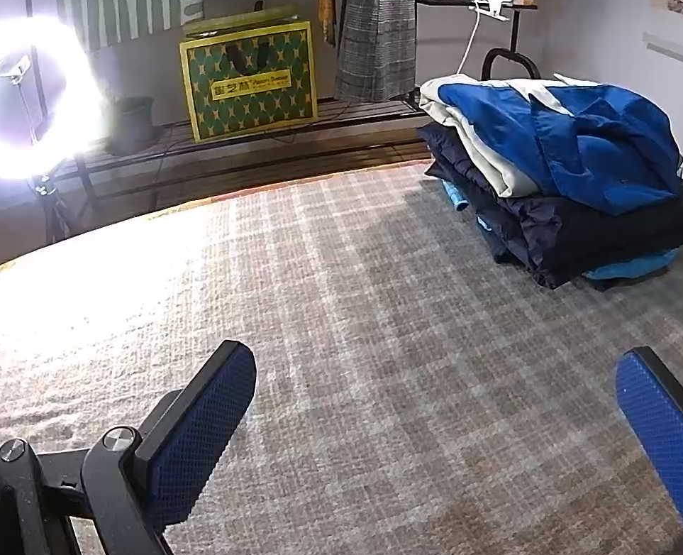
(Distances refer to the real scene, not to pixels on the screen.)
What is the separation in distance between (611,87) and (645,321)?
1.153ft

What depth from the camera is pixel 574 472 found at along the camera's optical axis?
272mm

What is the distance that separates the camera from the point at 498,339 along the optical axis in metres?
0.384

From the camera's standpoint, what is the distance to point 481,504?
270 millimetres

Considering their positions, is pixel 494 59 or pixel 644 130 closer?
pixel 644 130

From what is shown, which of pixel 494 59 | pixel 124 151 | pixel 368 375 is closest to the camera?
pixel 368 375

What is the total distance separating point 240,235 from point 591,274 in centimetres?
42.9

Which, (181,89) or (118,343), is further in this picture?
(181,89)

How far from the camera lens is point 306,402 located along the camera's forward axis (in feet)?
1.178

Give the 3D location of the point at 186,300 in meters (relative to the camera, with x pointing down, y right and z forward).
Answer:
(0.029, -0.176, 0.477)

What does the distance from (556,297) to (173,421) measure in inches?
16.51

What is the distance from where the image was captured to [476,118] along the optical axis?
43.6 cm

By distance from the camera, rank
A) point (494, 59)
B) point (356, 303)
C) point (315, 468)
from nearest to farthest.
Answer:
point (315, 468) → point (356, 303) → point (494, 59)

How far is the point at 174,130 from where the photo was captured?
116.7cm

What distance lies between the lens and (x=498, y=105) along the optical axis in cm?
44.6

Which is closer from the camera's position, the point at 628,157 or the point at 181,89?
the point at 628,157

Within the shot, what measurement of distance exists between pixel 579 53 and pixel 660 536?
1.656 metres

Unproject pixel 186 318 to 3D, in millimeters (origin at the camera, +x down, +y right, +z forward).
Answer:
(46, -169, 454)

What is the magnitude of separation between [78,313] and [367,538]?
1.396ft

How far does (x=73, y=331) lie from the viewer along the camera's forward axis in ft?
1.502

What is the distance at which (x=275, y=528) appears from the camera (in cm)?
27.5

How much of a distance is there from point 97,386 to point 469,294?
39.9 cm

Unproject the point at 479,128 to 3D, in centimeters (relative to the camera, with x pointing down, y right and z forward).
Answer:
(-16.1, 14.5, 43.5)
